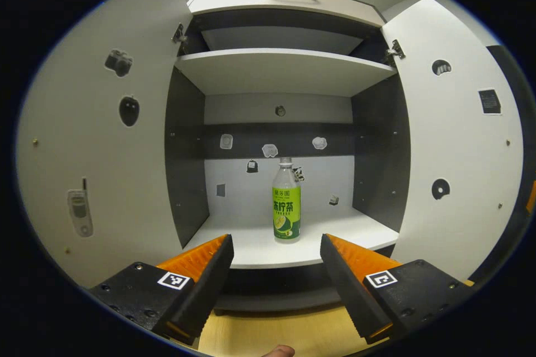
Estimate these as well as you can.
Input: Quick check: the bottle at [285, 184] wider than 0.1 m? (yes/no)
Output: No
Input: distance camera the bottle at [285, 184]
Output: 13.5 in
